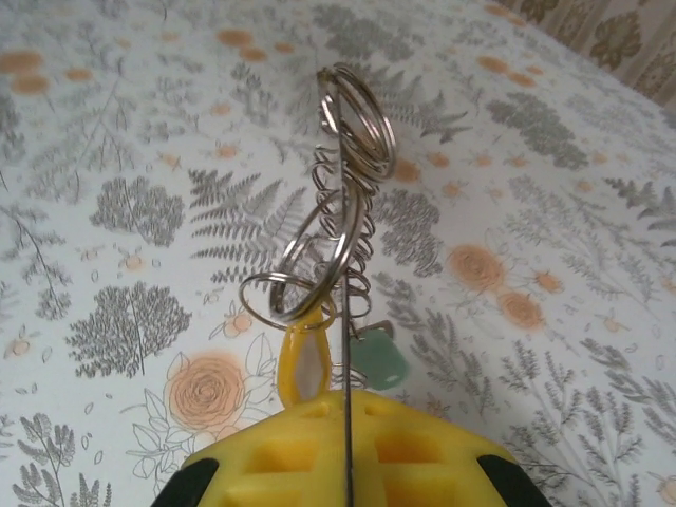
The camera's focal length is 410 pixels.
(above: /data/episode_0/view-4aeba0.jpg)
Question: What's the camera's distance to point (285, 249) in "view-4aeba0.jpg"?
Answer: Depth: 27 centimetres.

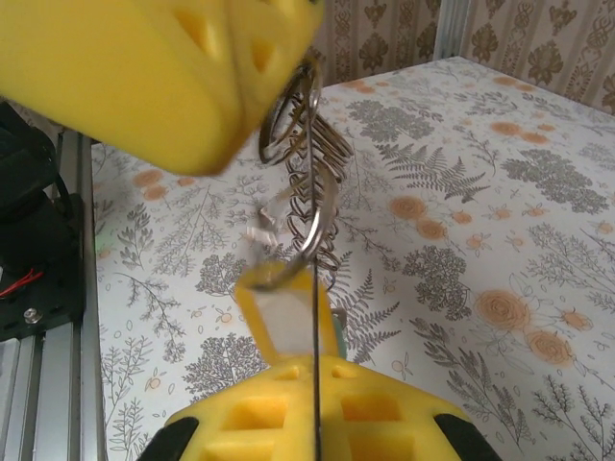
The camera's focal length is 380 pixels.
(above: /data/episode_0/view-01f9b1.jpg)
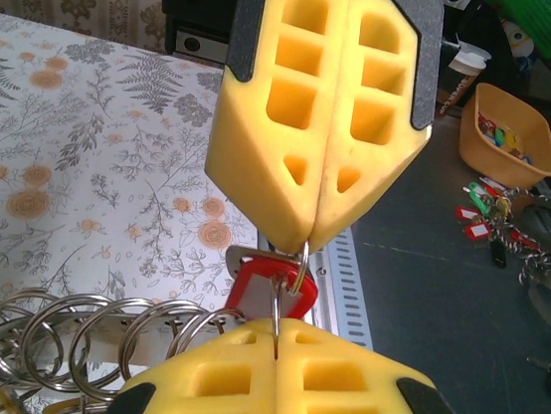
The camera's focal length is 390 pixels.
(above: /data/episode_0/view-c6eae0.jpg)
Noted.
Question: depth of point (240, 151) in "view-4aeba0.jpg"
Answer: The camera is 34 centimetres from point (240, 151) in "view-4aeba0.jpg".

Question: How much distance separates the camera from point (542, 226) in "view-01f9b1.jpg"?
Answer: Close to 38 centimetres.

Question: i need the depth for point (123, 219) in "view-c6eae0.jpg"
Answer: Approximately 43 centimetres.

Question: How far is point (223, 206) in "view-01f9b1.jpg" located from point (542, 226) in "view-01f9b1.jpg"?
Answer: Roughly 34 centimetres in a straight line.

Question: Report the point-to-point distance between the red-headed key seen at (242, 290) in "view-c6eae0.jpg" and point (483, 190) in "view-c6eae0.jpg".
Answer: It's about 70 centimetres.

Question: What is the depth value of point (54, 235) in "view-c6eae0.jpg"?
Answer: I'd say 39 centimetres.

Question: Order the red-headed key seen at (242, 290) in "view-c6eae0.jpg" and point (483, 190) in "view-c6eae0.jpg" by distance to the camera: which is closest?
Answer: That would be the red-headed key seen at (242, 290) in "view-c6eae0.jpg".

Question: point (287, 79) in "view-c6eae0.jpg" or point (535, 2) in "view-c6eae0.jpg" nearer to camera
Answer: It looks like point (287, 79) in "view-c6eae0.jpg" is nearer.

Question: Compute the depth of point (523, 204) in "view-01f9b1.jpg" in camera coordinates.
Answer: Roughly 40 centimetres from the viewpoint.

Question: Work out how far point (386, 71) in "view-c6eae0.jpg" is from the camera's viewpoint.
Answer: The camera is 9 centimetres from point (386, 71) in "view-c6eae0.jpg".

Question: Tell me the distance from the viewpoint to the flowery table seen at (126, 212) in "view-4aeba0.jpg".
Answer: It's about 28 centimetres away.

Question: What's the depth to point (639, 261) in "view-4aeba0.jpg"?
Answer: The camera is 32 centimetres from point (639, 261) in "view-4aeba0.jpg".

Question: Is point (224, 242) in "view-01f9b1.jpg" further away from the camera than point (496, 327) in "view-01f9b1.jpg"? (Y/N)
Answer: Y

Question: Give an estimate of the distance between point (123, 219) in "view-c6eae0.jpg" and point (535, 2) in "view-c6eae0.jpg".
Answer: Around 134 centimetres.

